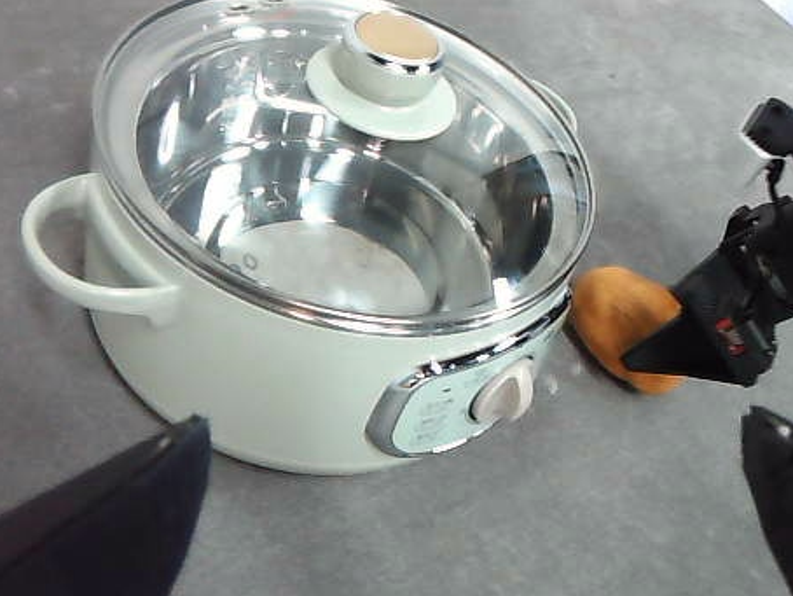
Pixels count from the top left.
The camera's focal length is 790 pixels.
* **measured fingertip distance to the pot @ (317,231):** 0.385 meters
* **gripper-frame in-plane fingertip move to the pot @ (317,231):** 0.101 meters left / 0.076 meters down
